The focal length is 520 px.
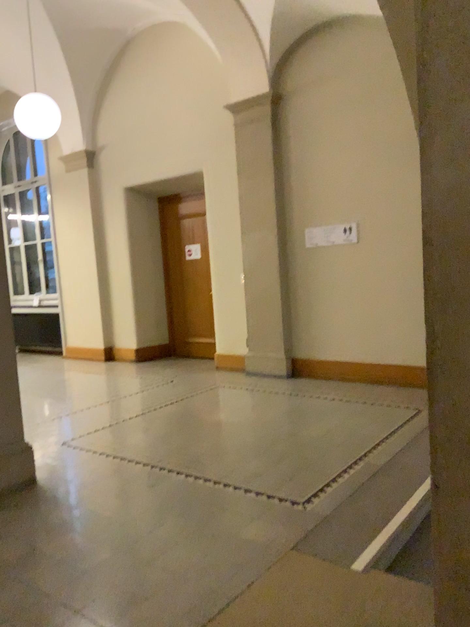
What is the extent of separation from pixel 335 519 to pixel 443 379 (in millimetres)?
1767

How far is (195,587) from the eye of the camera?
7.28 ft

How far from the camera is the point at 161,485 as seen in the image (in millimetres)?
3277

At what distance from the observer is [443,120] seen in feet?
3.86

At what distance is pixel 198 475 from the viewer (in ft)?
11.1

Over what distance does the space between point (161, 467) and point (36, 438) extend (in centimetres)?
132

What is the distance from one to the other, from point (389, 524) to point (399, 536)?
7 centimetres

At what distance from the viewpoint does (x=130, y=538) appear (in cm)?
264

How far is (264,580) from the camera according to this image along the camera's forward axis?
7.29ft

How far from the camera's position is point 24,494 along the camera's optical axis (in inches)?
129

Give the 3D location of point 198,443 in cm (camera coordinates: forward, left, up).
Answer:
(399, 27, -105)

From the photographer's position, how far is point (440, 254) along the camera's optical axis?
119 centimetres

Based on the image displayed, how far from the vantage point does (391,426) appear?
4117 millimetres

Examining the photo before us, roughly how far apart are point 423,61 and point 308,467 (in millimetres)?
2765

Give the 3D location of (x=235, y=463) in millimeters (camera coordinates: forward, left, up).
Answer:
(3582, -8, -1077)

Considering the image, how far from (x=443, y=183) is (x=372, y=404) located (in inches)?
158

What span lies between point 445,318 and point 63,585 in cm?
205

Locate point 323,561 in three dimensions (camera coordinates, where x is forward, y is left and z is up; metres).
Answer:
(2.37, -0.41, -1.16)
